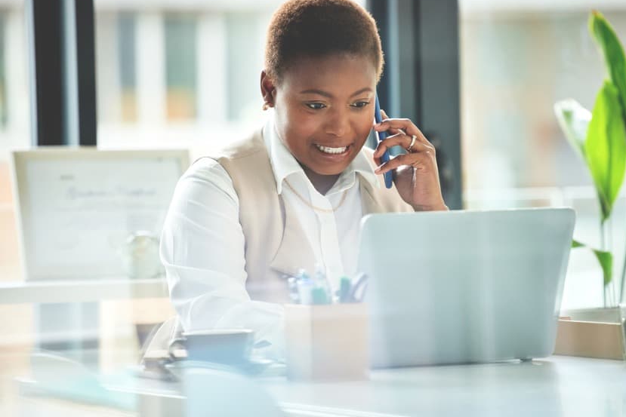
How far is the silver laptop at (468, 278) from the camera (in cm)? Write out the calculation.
Opposite edges: (359, 269), (567, 269)
Physical size ≈ 31.2 cm
Size in the image = 567 - 359 = 208 px
Focal length ≈ 2270 px
Depth = focal length * physical size / size in the image = 2270 * 31.2 / 208 = 340.5 cm
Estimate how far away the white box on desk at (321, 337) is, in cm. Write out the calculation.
Opposite edges: (284, 341), (368, 341)
Physical size ≈ 12.2 cm
Size in the image = 368 - 284 = 84 px
Depth = focal length * physical size / size in the image = 2270 * 12.2 / 84 = 329.7 cm
